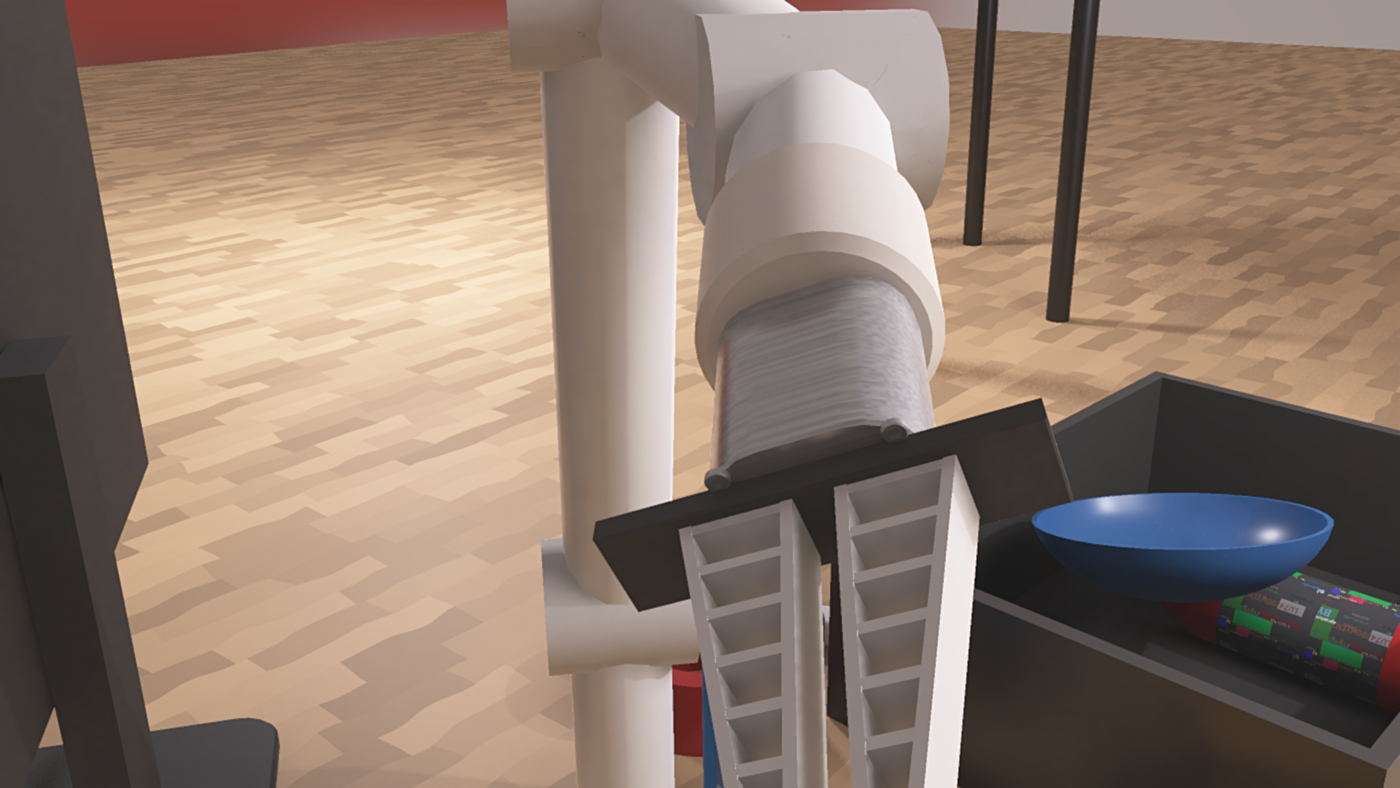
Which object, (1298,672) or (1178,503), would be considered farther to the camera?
(1178,503)

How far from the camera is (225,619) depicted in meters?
0.881

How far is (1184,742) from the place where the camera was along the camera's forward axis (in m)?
0.591

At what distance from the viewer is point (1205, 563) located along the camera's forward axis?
2.272ft

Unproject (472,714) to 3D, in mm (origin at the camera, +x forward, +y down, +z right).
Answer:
(772, 198, -140)

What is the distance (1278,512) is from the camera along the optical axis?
803mm

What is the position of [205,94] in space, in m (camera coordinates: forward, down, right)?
(3.647, -0.872, -1.440)

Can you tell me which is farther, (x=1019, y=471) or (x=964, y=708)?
(x=964, y=708)

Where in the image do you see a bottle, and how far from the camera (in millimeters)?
[1309, 634], 762 millimeters

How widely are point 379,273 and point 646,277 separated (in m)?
1.386

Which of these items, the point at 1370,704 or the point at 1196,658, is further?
the point at 1196,658

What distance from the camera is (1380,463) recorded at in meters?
0.873

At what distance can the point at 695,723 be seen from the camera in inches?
28.40

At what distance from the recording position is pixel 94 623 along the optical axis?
1.874 ft

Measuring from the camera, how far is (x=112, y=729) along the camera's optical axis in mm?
591

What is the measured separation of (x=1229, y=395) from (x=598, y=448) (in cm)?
63.4

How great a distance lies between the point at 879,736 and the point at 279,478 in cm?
100.6

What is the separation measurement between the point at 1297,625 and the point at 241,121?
115.22 inches
